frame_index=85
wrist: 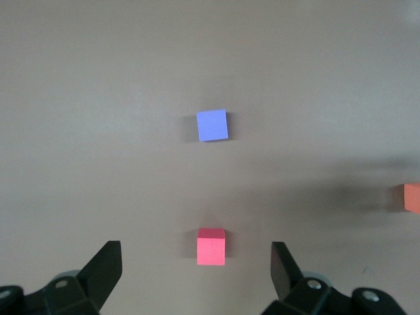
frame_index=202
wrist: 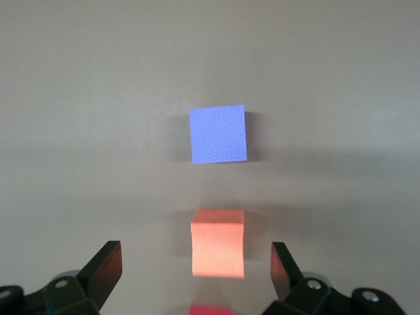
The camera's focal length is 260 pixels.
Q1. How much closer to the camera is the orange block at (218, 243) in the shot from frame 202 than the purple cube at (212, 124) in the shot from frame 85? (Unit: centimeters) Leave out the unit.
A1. 23.2

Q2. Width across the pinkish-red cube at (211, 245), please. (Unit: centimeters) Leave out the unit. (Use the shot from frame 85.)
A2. 6.2

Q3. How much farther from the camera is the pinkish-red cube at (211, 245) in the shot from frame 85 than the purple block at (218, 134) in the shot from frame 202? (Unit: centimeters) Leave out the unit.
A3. 28.0

